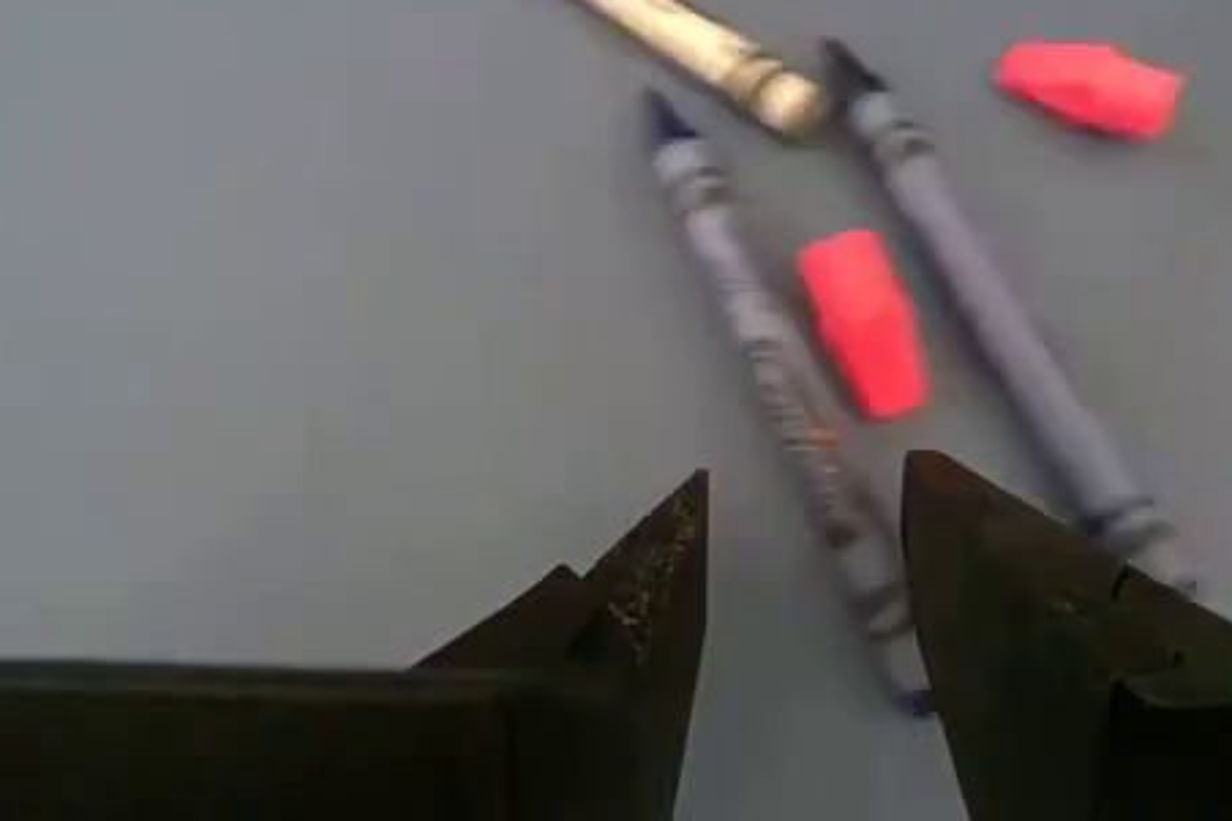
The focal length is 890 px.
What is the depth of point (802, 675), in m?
0.110
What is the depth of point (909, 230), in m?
0.131
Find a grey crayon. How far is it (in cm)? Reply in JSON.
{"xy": [794, 396], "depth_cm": 11.8}
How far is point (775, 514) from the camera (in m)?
0.116
